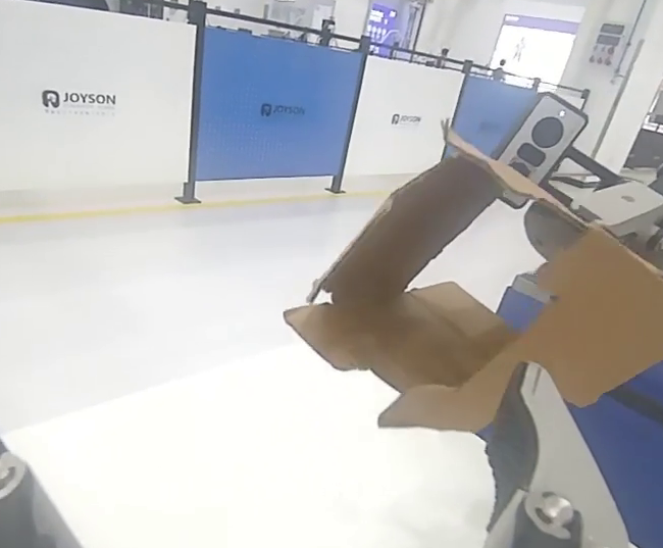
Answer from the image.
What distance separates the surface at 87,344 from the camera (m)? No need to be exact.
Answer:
1.8 m.
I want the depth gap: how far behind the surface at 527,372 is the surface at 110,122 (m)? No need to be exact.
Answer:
2.8 m.
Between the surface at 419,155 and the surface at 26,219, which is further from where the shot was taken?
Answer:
The surface at 419,155.
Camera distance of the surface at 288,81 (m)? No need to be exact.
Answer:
3.6 m.
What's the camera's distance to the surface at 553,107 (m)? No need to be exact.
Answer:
0.3 m.
